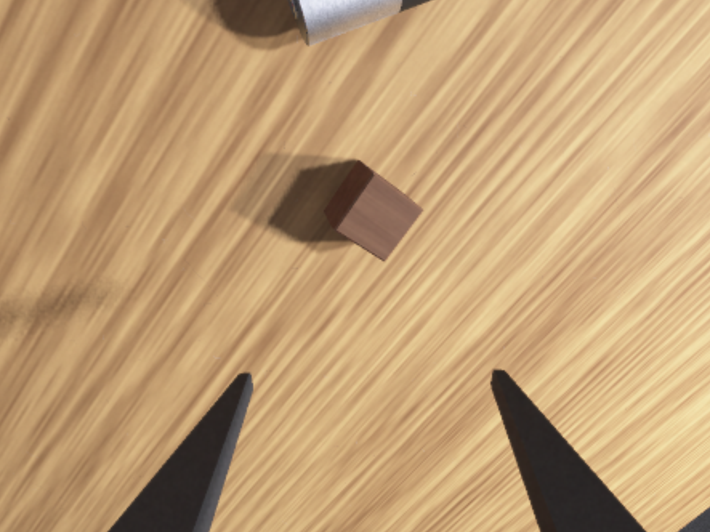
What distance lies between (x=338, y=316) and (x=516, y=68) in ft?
0.564

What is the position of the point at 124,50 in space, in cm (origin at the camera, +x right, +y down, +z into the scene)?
(-9.9, -9.1, 20.2)

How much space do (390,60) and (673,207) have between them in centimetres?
22.7

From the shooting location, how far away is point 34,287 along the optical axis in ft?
0.761

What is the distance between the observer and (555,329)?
32.4 centimetres

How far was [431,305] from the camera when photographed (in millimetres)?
290

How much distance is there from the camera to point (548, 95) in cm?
25.1

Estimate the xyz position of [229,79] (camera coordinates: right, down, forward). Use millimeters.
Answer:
(-57, -85, 215)

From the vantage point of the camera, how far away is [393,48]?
0.737ft

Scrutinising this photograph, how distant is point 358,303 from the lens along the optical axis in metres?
0.278

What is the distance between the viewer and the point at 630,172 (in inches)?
11.12

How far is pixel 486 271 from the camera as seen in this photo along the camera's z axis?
0.948 ft
